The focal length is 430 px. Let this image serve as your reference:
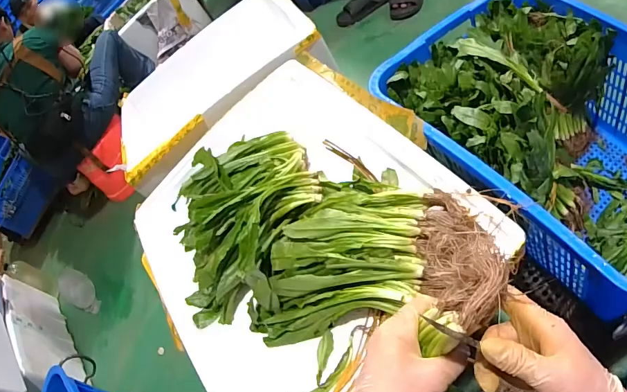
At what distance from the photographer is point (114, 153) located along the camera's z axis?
56.26 inches

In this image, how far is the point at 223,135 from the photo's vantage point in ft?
2.74

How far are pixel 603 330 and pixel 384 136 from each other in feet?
1.68

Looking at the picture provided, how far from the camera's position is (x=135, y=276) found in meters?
1.34

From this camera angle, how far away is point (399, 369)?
0.942 feet

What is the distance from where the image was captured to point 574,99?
0.71m

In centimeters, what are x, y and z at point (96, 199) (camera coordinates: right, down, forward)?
(-98.4, -2.4, 173.4)

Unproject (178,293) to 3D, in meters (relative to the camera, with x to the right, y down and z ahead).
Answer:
(-0.231, 0.149, 0.670)

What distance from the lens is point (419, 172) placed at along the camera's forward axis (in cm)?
56.5

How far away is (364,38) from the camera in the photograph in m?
1.41

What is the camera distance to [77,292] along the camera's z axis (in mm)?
1296

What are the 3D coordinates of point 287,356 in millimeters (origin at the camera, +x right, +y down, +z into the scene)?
(-42, 211, 545)

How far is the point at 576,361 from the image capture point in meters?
0.23
